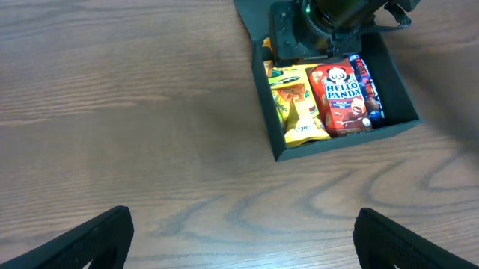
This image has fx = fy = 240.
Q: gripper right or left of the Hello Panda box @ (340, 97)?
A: Left.
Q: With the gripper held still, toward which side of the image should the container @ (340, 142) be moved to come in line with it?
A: Left.
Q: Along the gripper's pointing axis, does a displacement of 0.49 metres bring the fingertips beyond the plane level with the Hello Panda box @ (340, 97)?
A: Yep.
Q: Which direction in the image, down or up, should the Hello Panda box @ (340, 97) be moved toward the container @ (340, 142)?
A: Down.
